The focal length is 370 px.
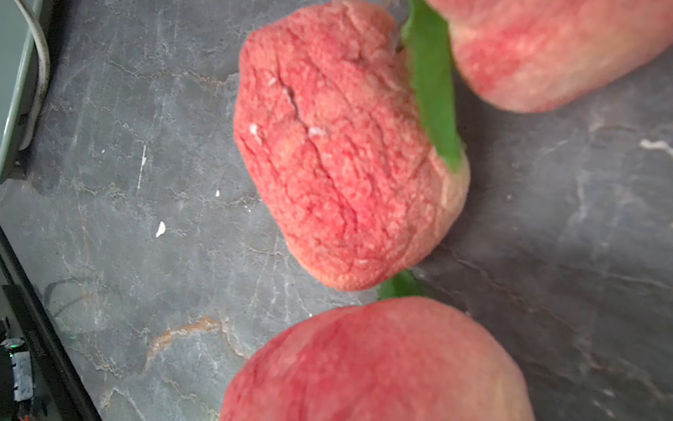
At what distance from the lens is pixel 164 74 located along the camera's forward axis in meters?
0.237

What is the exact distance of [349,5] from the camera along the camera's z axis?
95 millimetres

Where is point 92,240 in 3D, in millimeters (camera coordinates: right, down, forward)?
(-173, 21, 286)

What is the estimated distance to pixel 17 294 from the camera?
1.213ft

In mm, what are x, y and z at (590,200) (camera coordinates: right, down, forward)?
(67, -2, 89)

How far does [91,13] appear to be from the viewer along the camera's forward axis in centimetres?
31.5

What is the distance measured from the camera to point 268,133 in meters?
0.096

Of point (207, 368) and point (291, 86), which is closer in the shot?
point (291, 86)

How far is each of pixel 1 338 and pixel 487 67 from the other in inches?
17.83

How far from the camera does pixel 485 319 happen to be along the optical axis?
103mm

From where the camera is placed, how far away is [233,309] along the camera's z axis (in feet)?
0.585

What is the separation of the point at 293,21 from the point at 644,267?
0.102 m

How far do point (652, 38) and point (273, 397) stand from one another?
90 mm

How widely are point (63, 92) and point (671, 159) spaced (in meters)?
0.411

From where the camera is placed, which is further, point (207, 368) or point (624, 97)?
point (207, 368)

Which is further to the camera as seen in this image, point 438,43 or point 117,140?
point 117,140

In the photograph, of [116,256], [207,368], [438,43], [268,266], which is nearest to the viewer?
[438,43]

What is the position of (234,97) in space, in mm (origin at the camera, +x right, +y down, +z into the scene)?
(-48, -51, 190)

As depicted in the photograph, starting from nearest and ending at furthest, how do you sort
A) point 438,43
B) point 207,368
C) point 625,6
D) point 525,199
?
point 625,6
point 438,43
point 525,199
point 207,368

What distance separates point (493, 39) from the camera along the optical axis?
2.53 inches

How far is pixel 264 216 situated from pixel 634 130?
13.7 cm

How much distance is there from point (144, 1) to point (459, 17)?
25.9 centimetres

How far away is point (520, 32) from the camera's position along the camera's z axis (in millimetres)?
61
